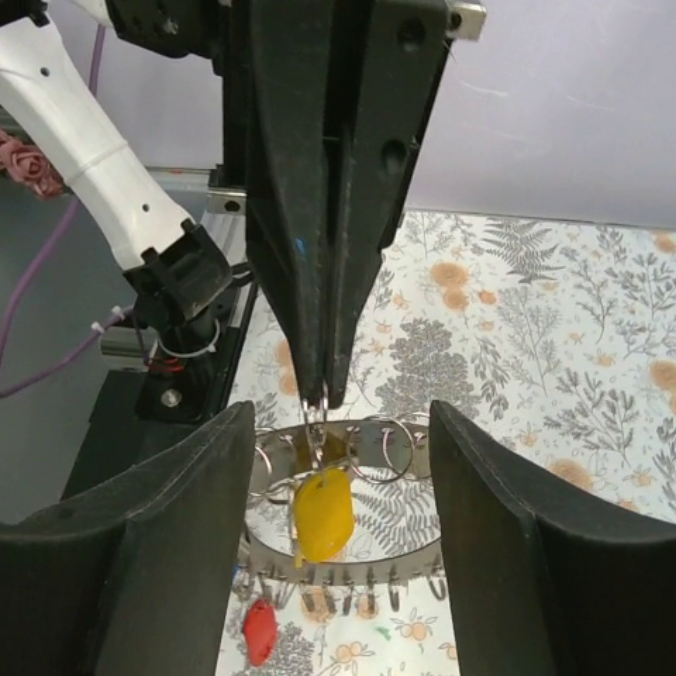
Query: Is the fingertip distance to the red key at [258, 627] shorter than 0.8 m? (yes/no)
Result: Yes
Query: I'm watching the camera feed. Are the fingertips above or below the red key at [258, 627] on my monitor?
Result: Above
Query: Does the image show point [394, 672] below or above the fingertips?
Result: Below
